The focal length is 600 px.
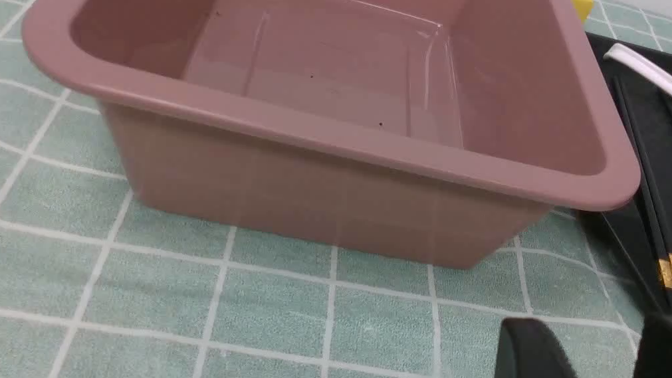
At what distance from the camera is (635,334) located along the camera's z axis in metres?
0.29

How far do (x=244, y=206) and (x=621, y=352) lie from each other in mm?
187

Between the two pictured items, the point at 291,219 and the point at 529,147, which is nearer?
the point at 291,219

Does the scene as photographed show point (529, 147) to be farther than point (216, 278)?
Yes

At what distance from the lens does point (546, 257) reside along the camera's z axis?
0.31m

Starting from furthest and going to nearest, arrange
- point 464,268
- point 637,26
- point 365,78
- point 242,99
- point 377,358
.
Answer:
point 637,26, point 365,78, point 464,268, point 377,358, point 242,99

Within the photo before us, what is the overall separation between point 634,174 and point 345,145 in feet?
0.38

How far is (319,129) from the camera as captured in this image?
0.651 feet

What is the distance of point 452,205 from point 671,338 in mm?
135

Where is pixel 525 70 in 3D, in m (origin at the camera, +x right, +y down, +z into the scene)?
(0.103, -0.064, 0.325)

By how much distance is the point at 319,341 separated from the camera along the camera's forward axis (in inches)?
9.58

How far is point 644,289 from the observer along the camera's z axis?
0.30 m

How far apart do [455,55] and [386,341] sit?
0.821 feet

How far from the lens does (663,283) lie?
0.995 feet

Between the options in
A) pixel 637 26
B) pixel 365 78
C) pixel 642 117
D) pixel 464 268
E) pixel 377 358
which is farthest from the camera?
pixel 637 26

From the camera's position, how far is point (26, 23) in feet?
0.65

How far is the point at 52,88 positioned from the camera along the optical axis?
0.31 meters

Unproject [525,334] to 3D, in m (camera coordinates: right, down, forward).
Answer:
(0.033, 0.026, 0.104)

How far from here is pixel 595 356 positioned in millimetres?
270

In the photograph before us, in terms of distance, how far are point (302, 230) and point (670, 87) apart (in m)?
0.35

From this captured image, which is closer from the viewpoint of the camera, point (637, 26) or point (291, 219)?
point (291, 219)

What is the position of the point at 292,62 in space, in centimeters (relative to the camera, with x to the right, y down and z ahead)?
(-2.7, -7.9, 38.0)

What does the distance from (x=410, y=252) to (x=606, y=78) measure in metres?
0.28
